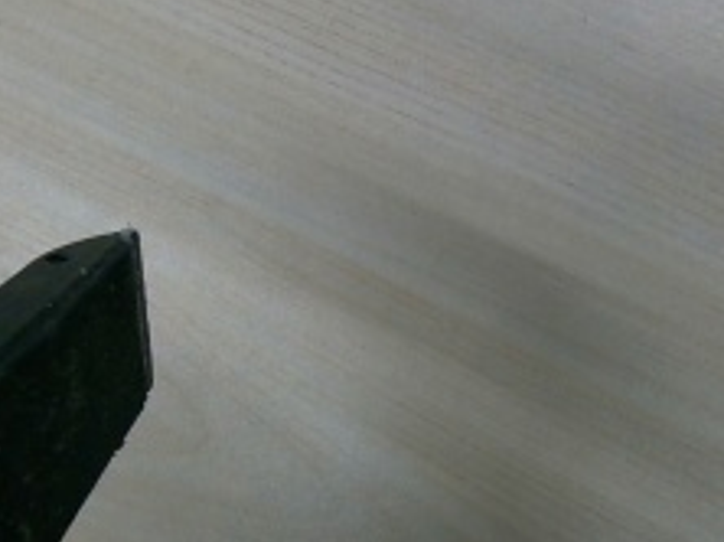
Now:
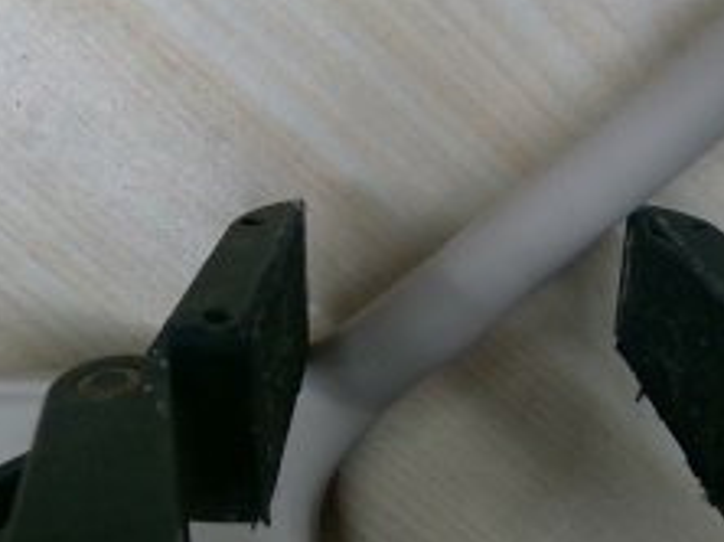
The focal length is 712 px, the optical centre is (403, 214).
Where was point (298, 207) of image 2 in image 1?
on the gripper
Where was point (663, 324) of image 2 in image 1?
on the gripper
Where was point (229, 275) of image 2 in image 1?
on the gripper
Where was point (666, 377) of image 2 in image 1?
on the gripper
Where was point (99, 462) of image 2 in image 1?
on the gripper
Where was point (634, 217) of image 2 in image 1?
on the gripper
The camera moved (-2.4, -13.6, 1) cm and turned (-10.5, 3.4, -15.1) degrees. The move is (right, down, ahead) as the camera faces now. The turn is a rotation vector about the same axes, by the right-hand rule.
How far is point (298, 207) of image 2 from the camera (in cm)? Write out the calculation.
Same point in image 1: it moves with the camera, so can't triangulate
Depth ≈ 10.8 cm
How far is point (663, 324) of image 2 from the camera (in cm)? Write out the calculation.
Same point in image 1: it moves with the camera, so can't triangulate
Depth ≈ 8.3 cm
